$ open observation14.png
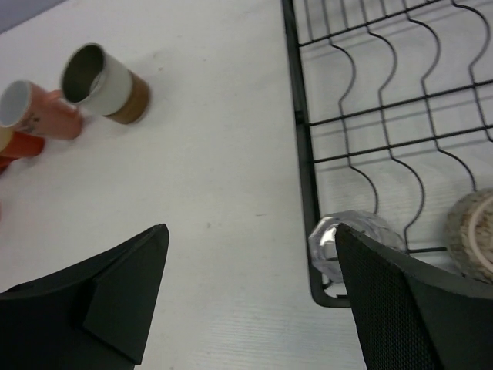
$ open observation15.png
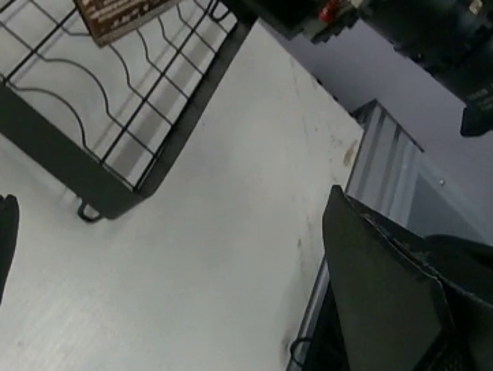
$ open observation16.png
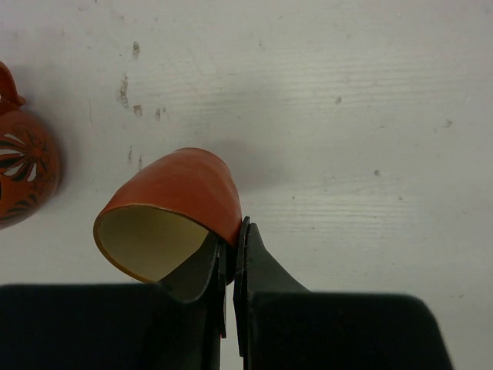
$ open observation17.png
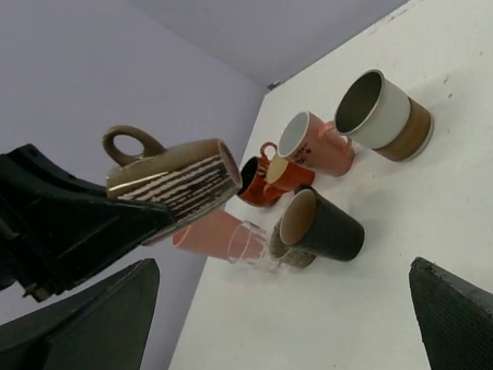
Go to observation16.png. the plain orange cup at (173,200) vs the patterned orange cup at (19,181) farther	the patterned orange cup
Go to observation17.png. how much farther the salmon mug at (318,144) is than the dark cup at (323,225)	0.08 m
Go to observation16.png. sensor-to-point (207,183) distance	0.13 m
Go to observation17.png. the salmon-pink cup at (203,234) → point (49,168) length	0.35 m
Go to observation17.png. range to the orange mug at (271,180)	0.63 m
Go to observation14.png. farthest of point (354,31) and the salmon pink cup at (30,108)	the salmon pink cup at (30,108)
